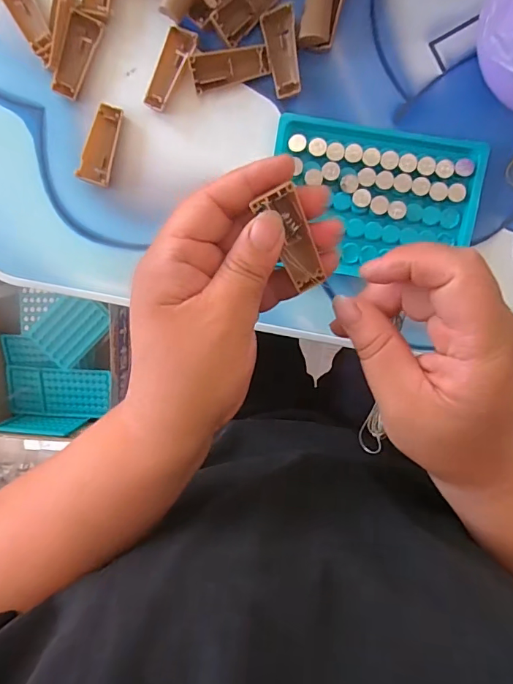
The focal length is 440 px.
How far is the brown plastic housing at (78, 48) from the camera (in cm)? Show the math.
Edges: (89, 14), (65, 97)
True span ≈ 5.5 cm
Apparent span = √((89 − 65)² + (97 − 14)²) = 86 px
Depth = focal length × true span / apparent span = 440 × 5.5 / 86 = 28.1 cm
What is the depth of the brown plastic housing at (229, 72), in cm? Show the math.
Edges: (191, 73), (267, 55)
True span ≈ 4.9 cm
Apparent span = √((267 − 191)² + (73 − 55)²) = 78 px
Depth = focal length × true span / apparent span = 440 × 4.9 / 78 = 27.6 cm
